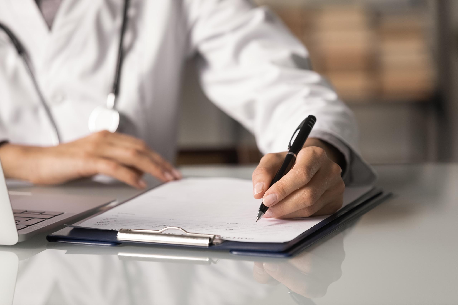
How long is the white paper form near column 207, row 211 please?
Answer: Roughly 28.2 centimeters at its longest.
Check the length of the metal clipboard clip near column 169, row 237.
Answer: Looks like 9.0 centimeters.
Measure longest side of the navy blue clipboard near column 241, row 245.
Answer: It comes to about 30.5 centimeters.
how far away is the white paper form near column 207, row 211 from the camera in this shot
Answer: About 64.2 centimeters.
